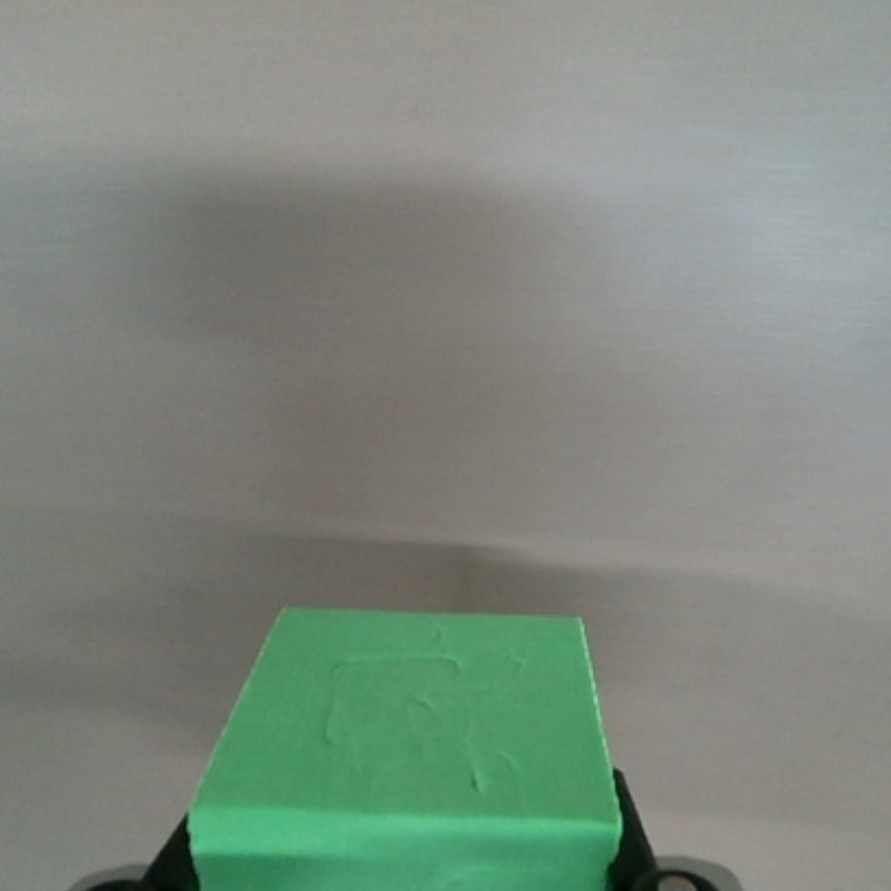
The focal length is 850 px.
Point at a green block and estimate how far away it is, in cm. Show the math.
Location: (406, 824)
Edge pixels: (189, 814), (618, 814)
Apparent size = 618 - 189 = 429 px
Actual size: about 6.1 cm
Depth = focal length * actual size / apparent size = 850 * 6.1 / 429 = 12.1 cm
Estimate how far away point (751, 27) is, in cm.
17.8
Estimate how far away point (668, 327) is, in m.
0.20
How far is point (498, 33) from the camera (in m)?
0.18
